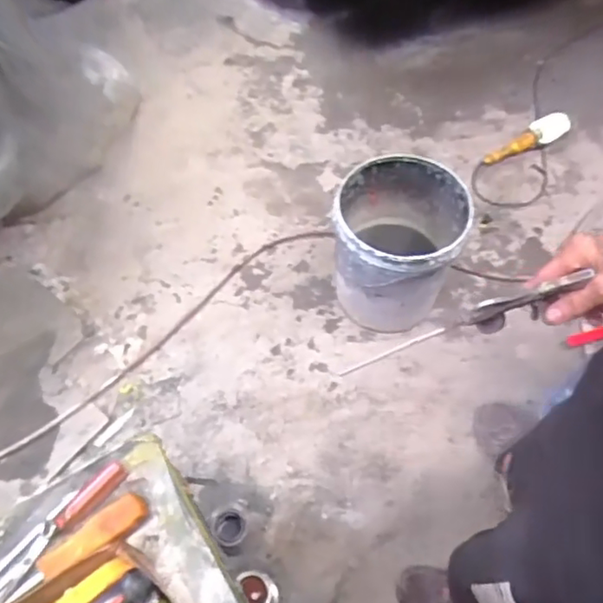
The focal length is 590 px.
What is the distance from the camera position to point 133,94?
5.779ft

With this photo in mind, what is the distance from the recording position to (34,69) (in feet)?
4.64

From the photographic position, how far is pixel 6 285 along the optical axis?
59.65 inches

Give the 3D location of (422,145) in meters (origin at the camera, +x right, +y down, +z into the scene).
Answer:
(0.369, -0.477, 1.806)

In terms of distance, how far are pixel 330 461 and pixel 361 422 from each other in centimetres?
12.0

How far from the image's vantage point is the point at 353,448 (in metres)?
1.36

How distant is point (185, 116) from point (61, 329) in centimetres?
74.7

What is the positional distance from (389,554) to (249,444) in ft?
1.25

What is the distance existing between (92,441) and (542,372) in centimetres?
107.5

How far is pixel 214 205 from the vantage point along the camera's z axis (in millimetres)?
1672

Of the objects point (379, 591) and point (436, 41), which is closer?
point (379, 591)

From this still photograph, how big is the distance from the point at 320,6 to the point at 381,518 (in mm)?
1541

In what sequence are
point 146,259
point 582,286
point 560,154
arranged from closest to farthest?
point 582,286 < point 146,259 < point 560,154

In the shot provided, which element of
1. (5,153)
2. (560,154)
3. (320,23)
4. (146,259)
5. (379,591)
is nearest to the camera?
(379,591)

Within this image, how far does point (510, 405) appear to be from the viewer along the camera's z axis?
1362 mm

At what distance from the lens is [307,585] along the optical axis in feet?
3.97

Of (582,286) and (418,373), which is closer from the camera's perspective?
(582,286)

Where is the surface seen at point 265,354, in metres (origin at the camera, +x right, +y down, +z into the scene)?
(-0.089, 0.132, 1.472)

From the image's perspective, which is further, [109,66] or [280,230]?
[109,66]

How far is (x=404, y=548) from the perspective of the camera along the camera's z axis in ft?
4.08

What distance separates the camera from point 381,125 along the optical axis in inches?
71.11

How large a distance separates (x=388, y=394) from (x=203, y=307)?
0.52 meters

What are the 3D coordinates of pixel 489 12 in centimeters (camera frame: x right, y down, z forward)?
(57.9, -88.7, 181.8)
